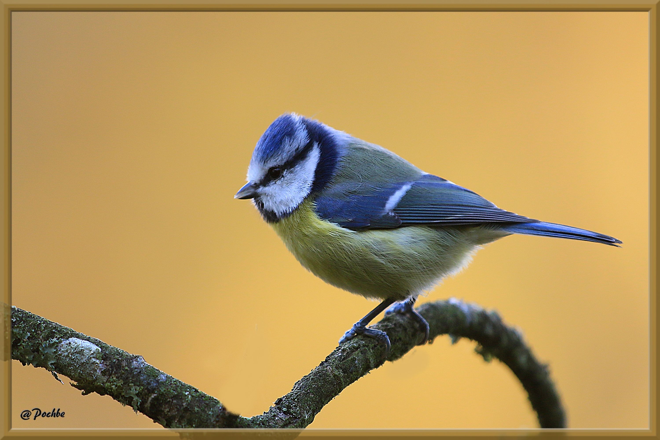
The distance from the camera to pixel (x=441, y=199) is eighteen centimetres.
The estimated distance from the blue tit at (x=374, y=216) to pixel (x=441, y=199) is two centimetres.
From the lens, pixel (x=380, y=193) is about eighteen centimetres away.
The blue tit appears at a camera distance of eighteen centimetres.
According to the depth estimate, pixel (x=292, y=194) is eighteen centimetres from the camera.
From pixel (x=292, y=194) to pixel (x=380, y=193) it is three centimetres.
